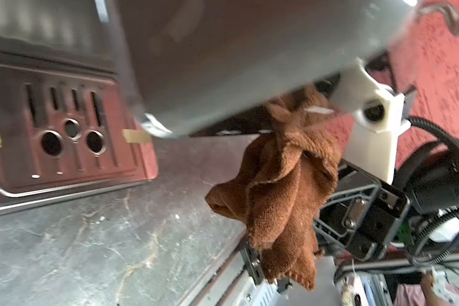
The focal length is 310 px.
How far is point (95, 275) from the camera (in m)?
0.271
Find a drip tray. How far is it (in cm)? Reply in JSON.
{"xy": [55, 109], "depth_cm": 23.7}
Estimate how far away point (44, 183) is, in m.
0.218
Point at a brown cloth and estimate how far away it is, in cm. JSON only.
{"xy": [279, 190], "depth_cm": 21.8}
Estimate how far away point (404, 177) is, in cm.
33.6
